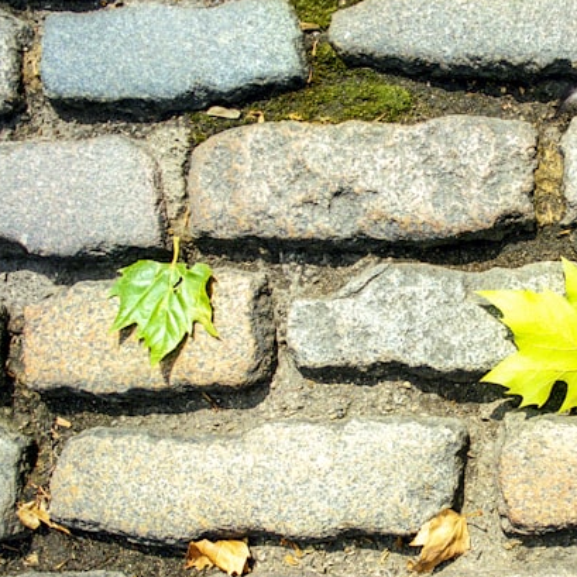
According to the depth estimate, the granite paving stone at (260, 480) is 80.5 cm from the camera.
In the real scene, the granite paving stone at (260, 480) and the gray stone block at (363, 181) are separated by 21.4 cm, point to point.
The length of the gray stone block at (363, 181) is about 23.3 cm.
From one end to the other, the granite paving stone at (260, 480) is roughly 27.9 cm.
